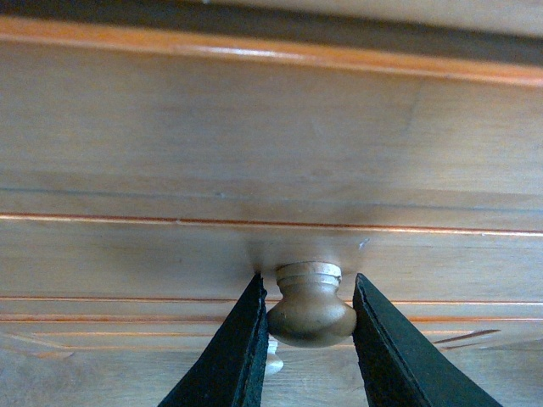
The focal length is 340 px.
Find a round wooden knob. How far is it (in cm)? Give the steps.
Position in the image: (311, 308)
Edges: (311, 261), (311, 347)
Size in the image = 347 − 261 = 86 px
Physical size ≈ 2.2 cm
Depth = focal length × physical size ÷ size in the image = 340 × 2.2 ÷ 86 = 8.7 cm
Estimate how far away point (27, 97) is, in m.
0.04
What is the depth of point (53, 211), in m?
0.06
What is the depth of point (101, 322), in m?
0.15
